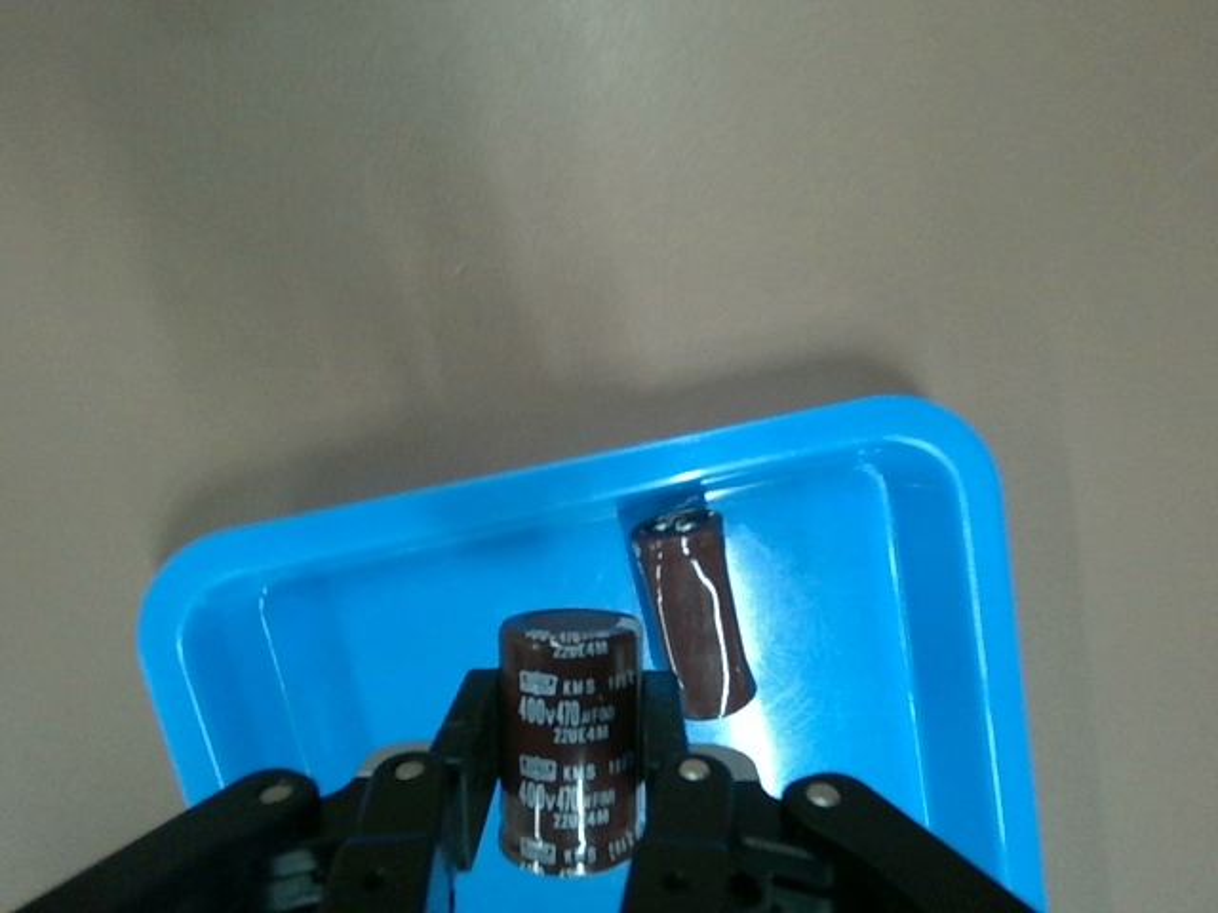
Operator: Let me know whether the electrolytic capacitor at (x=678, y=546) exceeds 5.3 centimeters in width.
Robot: No
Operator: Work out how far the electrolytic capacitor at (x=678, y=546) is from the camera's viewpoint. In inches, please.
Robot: About 8.8 inches from the camera.
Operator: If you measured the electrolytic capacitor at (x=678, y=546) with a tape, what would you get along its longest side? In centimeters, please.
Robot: Approximately 6.5 centimeters.
